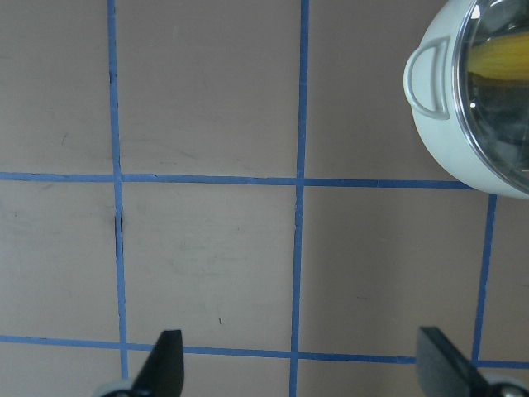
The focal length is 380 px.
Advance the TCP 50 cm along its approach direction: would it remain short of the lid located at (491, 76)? No
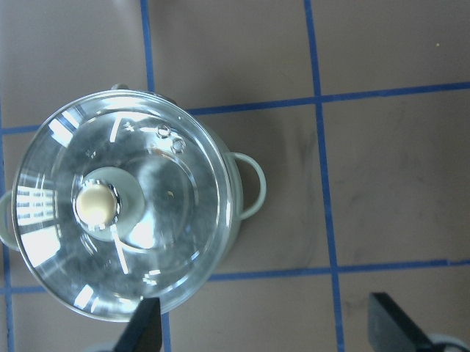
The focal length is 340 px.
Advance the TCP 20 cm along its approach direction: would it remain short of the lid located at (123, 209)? No
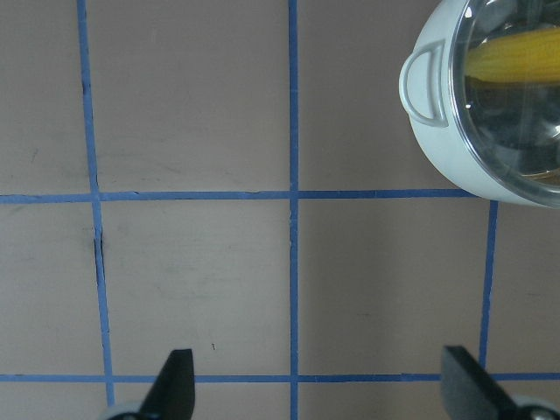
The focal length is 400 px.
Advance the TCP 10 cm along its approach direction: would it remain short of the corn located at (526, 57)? Yes
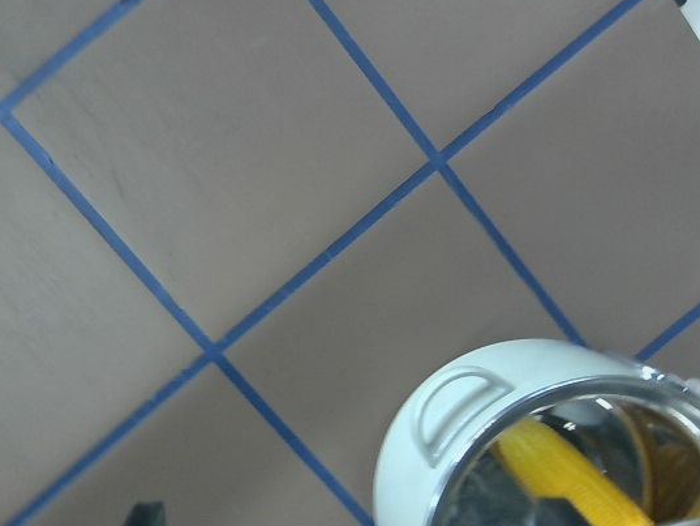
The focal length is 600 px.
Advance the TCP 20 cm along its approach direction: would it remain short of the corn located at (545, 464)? Yes
